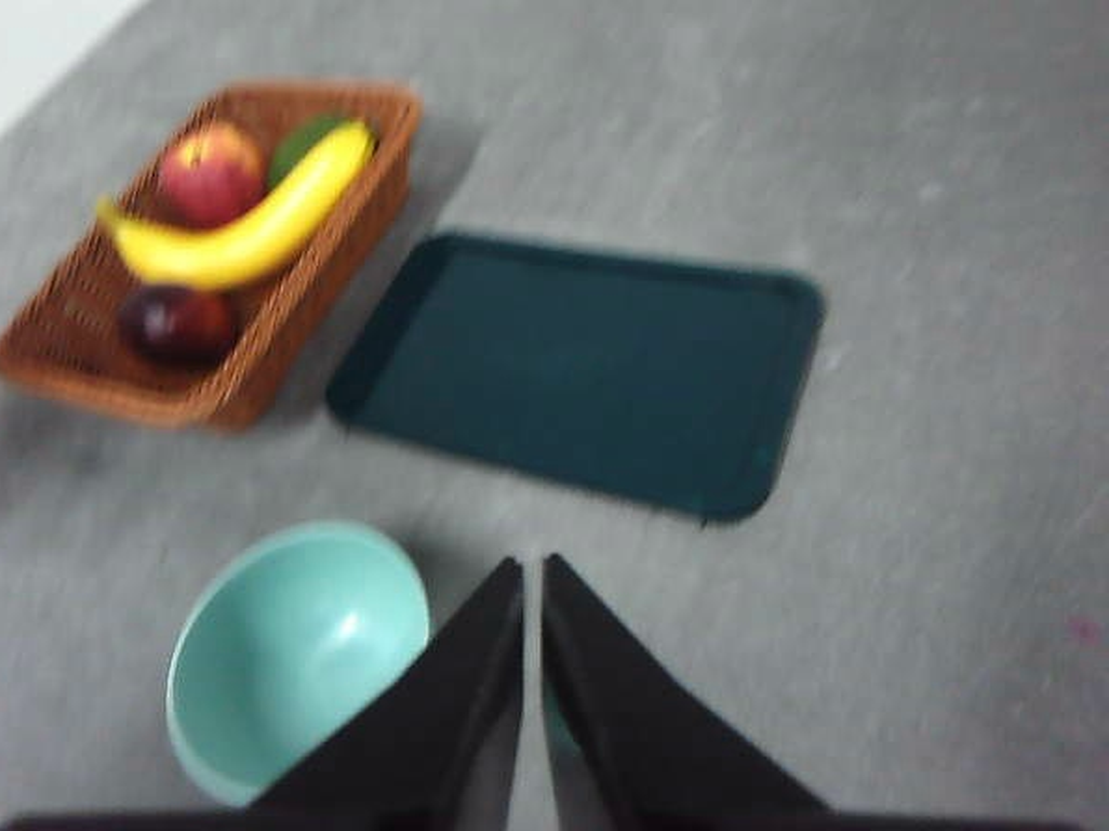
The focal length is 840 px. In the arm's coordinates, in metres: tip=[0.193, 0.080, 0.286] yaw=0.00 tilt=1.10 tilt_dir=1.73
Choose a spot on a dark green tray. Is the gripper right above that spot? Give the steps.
Dark green tray: at (627, 376)
Where the gripper would land: below the picture
Gap right in the picture: about -0.017 m
Gap up in the picture: about 0.249 m
Picture right, in the arm's axes = (cos(yaw), sin(yaw)) = (cos(0.00), sin(0.00)) = (1.000, 0.000)
Picture up, in the arm's axes = (-sin(yaw), cos(yaw)) = (0.000, 1.000)
Move = gap right * picture right + gap up * picture up = -0.017 * (1.000, 0.000) + 0.249 * (0.000, 1.000) = (-0.017, 0.249) m
Goal = tip + move = (0.193, 0.080) + (-0.017, 0.249) = (0.176, 0.329) m
Length of the move = sqrt((-0.017)^2 + 0.249^2) = 0.250 m
Lined up (within 0.02 m)? 0.250 >= 0.02, so no
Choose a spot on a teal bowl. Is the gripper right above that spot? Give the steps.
Teal bowl: at (313, 621)
Where the gripper would land: below the picture
Gap right in the picture: about -0.182 m
Gap up in the picture: about 0.120 m
Picture right, in the arm's axes = (cos(yaw), sin(yaw)) = (cos(0.00), sin(0.00)) = (1.000, 0.000)
Picture up, in the arm's axes = (-sin(yaw), cos(yaw)) = (0.000, 1.000)
Move = gap right * picture right + gap up * picture up = -0.182 * (1.000, 0.000) + 0.120 * (0.000, 1.000) = (-0.182, 0.120) m
Goal = tip + move = (0.193, 0.080) + (-0.182, 0.120) = (0.011, 0.200) m
Length of the move = sqrt((-0.182)^2 + 0.120^2) = 0.218 m
Lined up (within 0.02 m)? 0.218 >= 0.02, so no
